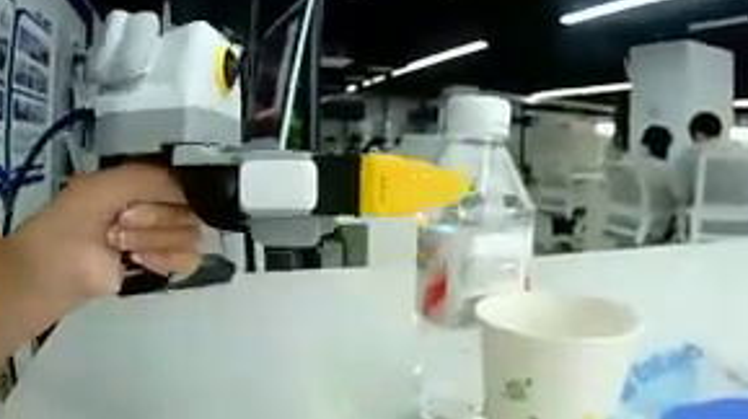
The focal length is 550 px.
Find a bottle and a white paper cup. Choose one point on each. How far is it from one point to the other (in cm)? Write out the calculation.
Bottle: at (474, 249), depth ~ 25.7 cm
White paper cup: at (557, 347), depth ~ 19.5 cm
Difference in the image plane ~ 4.2 cm
Depth difference = 25.7 - 19.5 = 6.2 cm
Total distance = sqrt(difference in the image plane**2 + depth difference**2) = sqrt(4.2**2 + 6.2**2) = 7.5 cm
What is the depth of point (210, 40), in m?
0.251
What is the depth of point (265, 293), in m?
0.573
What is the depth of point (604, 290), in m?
0.625
